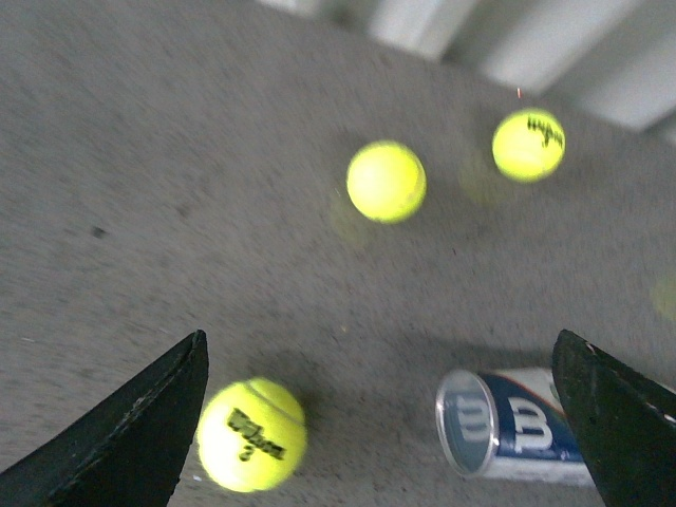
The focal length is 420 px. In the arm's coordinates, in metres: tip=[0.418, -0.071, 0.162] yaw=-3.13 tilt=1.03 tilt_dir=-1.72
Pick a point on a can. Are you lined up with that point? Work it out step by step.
Can: at (503, 428)
Going straight down, the gripper lands at: (266, 431)
Error right in the picture ≈ 0.160 m
Error up in the picture ≈ 0.005 m
Picture right, in the arm's axes = (cos(yaw), sin(yaw)) = (cos(-3.13), sin(-3.13)) = (-1.000, -0.012)
Picture up, in the arm's axes = (-sin(yaw), cos(yaw)) = (0.012, -1.000)
Move = error right × picture right + error up × picture up = 0.160 × (-1.000, -0.012) + 0.005 × (0.012, -1.000) = (-0.160, -0.007) m
Target = tip + move = (0.418, -0.071) + (-0.160, -0.007) = (0.258, -0.078) m
Distance to move = √((-0.160)² + (-0.007)²) = 0.160 m
Lined up (within 0.02 m)? 0.160 ≥ 0.02, so no
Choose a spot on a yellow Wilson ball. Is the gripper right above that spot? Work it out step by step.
Yellow Wilson ball: at (251, 437)
Going straight down, the gripper lands at: (266, 431)
Error right in the picture ≈ -0.009 m
Error up in the picture ≈ -0.004 m
Picture right, in the arm's axes = (cos(yaw), sin(yaw)) = (cos(-3.13), sin(-3.13)) = (-1.000, -0.012)
Picture up, in the arm's axes = (-sin(yaw), cos(yaw)) = (0.012, -1.000)
Move = error right × picture right + error up × picture up = -0.009 × (-1.000, -0.012) + (-0.004) × (0.012, -1.000) = (0.009, 0.004) m
Target = tip + move = (0.418, -0.071) + (0.009, 0.004) = (0.427, -0.067) m
Distance to move = √(0.009² + 0.004²) = 0.010 m
Lined up (within 0.02 m)? 0.010 < 0.02, so yes
